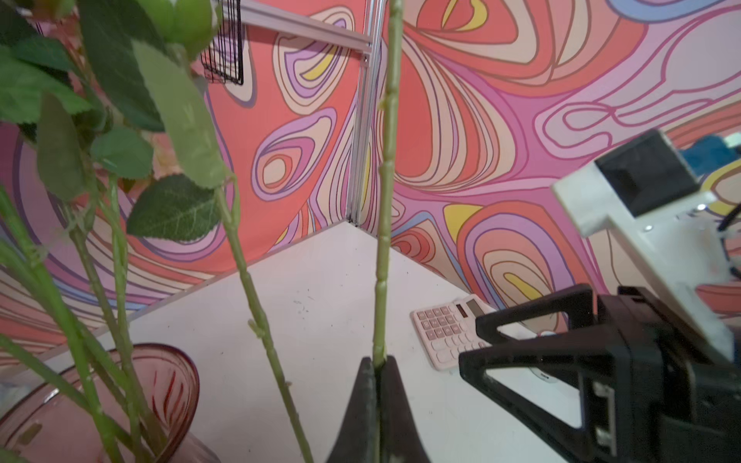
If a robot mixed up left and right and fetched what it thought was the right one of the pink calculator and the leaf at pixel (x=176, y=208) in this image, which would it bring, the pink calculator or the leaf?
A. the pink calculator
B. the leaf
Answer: B.
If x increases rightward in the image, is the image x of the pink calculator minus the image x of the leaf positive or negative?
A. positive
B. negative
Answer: A.
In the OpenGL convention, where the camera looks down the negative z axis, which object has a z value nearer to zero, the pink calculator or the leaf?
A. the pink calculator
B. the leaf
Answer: B.
